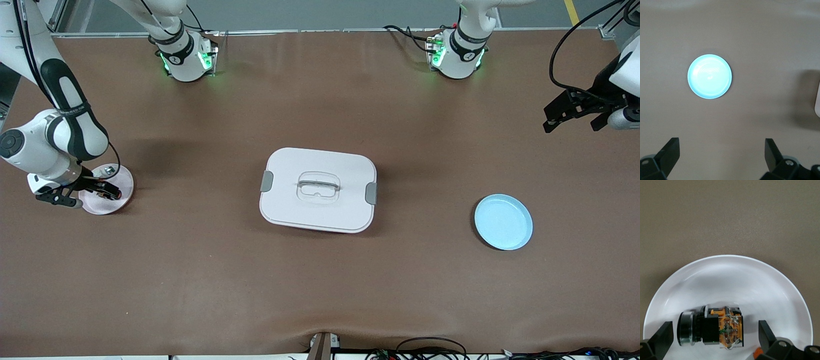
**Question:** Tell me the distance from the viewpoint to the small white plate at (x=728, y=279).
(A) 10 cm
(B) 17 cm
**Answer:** B

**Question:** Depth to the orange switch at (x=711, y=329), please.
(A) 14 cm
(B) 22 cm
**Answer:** A

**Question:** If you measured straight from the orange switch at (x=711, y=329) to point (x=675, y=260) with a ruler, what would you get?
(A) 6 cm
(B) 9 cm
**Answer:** B

